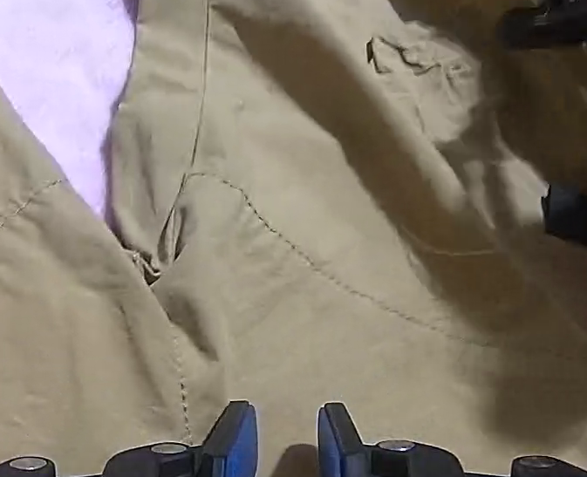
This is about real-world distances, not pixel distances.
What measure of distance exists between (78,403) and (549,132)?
219 millimetres

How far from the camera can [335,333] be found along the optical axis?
18.9 cm

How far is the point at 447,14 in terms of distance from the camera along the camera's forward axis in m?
0.294

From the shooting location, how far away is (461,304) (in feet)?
0.682

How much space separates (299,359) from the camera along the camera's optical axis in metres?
0.181

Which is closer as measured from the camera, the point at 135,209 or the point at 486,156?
the point at 135,209

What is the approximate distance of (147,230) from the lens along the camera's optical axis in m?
0.192

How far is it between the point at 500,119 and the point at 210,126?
0.131 m

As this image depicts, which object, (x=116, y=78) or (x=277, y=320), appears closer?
(x=277, y=320)

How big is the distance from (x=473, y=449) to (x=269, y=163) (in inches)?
4.48

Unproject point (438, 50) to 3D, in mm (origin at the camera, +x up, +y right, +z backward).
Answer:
(87, 67, -287)

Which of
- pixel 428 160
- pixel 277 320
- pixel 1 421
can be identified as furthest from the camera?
pixel 428 160

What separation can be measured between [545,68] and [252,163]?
0.141 meters

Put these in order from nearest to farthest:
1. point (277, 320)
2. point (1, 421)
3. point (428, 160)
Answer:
1. point (1, 421)
2. point (277, 320)
3. point (428, 160)

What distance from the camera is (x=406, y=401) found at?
0.183 metres

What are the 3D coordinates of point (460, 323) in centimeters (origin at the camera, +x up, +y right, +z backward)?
(-2.7, 5.4, -20.4)

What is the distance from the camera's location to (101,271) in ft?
0.557

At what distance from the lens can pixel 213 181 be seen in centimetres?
20.5

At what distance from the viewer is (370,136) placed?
23.3 cm

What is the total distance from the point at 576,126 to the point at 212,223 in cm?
16.6

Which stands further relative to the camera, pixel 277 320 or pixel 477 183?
pixel 477 183

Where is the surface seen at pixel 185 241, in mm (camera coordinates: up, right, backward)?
(-1, -31, -188)

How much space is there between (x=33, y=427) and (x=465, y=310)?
0.137m
